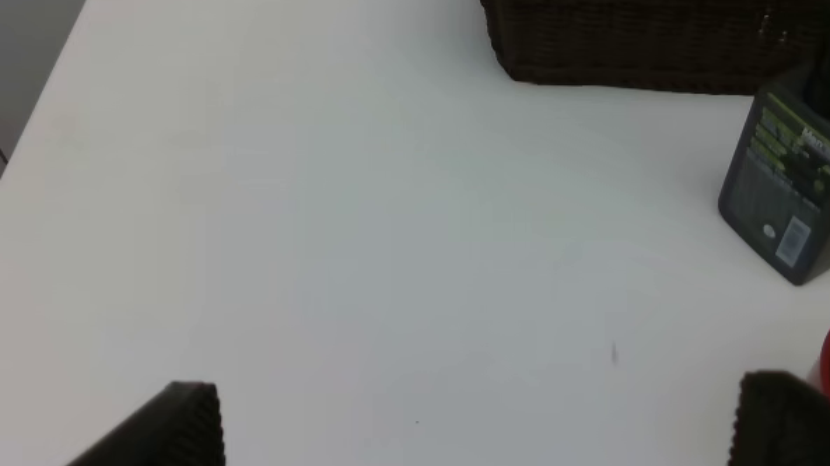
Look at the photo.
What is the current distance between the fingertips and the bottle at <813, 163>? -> 30.5 cm
